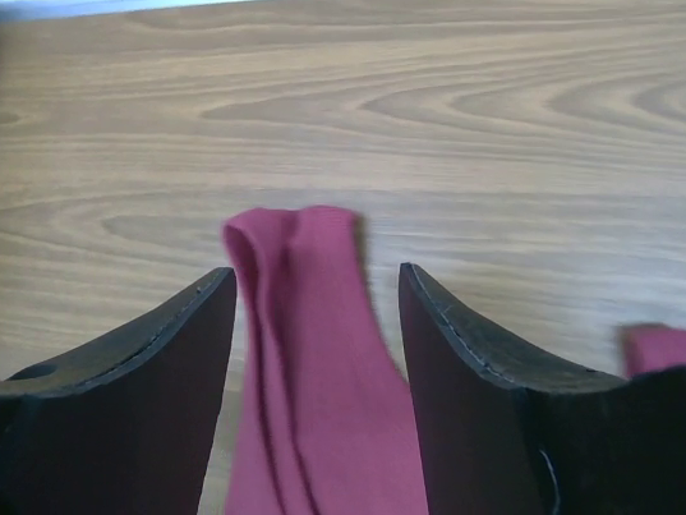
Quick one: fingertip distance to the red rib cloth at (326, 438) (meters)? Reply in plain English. About 0.139 metres.
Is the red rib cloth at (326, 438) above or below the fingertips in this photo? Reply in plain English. In the photo, the red rib cloth at (326, 438) is below the fingertips.
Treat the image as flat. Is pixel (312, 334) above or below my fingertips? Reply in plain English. Pixel (312, 334) appears below the fingertips in the image.
